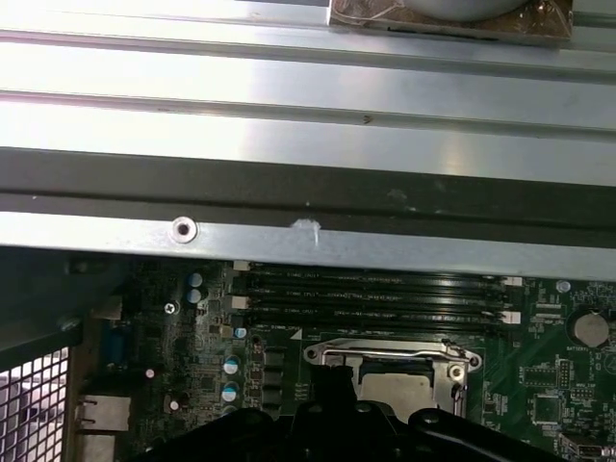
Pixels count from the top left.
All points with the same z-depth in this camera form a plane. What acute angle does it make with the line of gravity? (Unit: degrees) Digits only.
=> 87
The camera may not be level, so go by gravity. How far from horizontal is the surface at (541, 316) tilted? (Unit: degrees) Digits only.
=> 1
